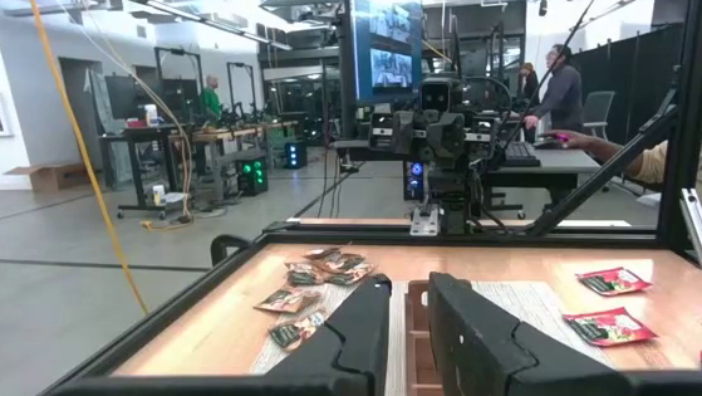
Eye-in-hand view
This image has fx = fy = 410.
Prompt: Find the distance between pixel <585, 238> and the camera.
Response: about 0.694 m

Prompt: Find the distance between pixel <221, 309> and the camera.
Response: about 0.551 m

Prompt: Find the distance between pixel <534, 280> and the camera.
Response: about 0.575 m

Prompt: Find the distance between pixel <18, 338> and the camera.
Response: about 2.232 m

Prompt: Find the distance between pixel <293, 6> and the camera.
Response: about 5.542 m

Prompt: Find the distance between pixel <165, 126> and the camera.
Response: about 4.509 m

